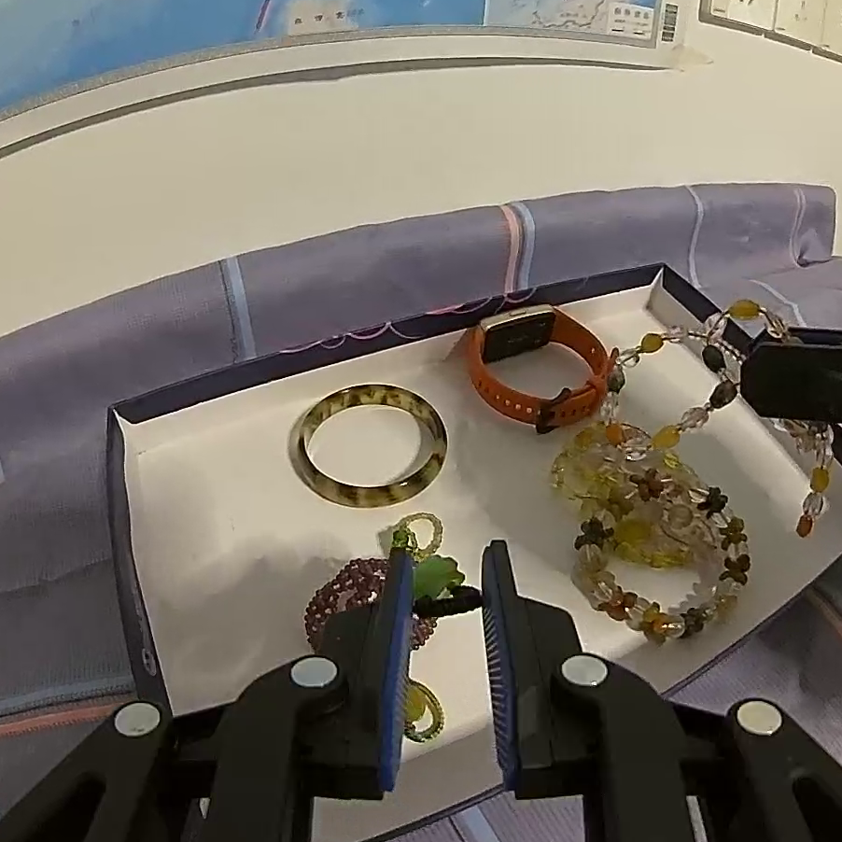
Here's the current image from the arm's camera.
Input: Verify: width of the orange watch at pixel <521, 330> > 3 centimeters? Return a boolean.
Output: True
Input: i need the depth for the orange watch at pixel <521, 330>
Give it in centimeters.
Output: Approximately 27.7 centimeters
